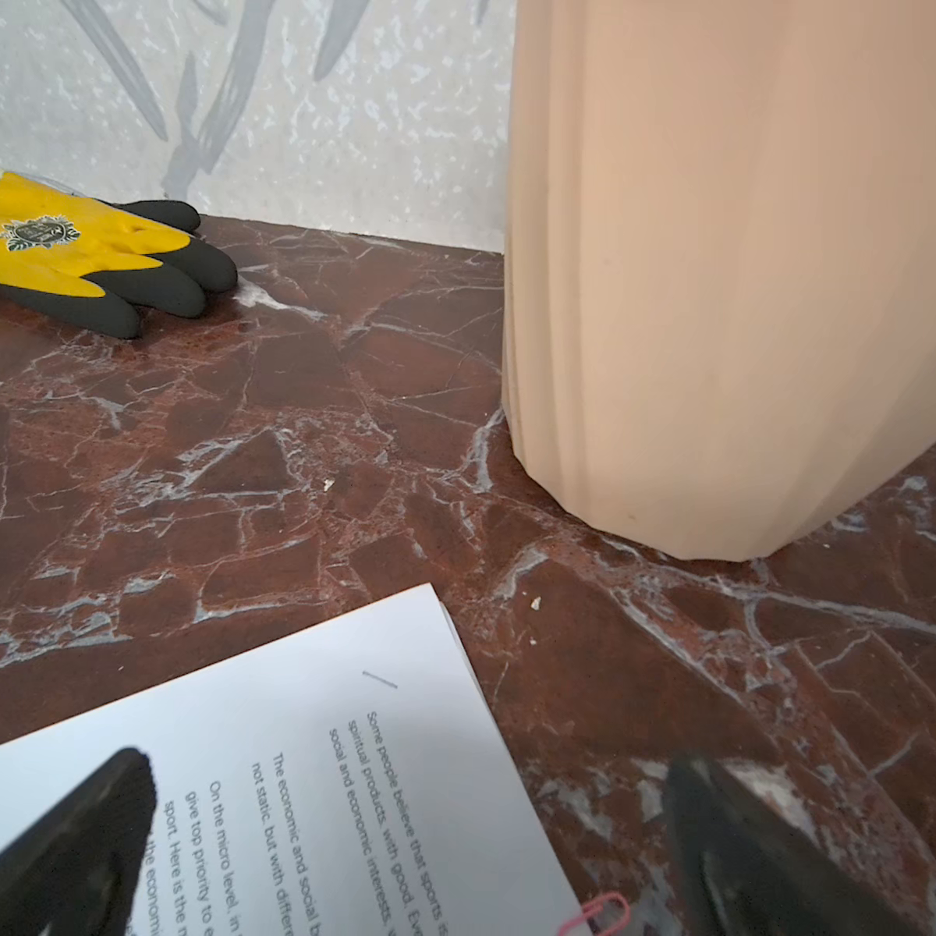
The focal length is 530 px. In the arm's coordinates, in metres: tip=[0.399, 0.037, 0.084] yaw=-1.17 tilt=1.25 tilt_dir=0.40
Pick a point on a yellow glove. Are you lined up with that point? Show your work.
Yellow glove: at (72, 255)
Going straight down, the gripper lands at: (402, 868)
Error right in the image ≈ -0.211 m
Error up in the image ≈ 0.285 m
Image right, in the arm's axes = (cos(yaw), sin(yaw)) = (cos(-1.17), sin(-1.17)) = (0.390, -0.921)
Image up, in the arm's axes = (-sin(yaw), cos(yaw)) = (0.921, 0.390)
Move = error right × image right + error up × image up = -0.211 × (0.390, -0.921) + 0.285 × (0.921, 0.390) = (0.180, 0.305) m
Target = tip + move = (0.399, 0.037) + (0.180, 0.305) = (0.579, 0.342) m
Distance to move = √(0.180² + 0.305²) = 0.354 m
Lined up (within 0.02 m)? 0.354 ≥ 0.02, so no
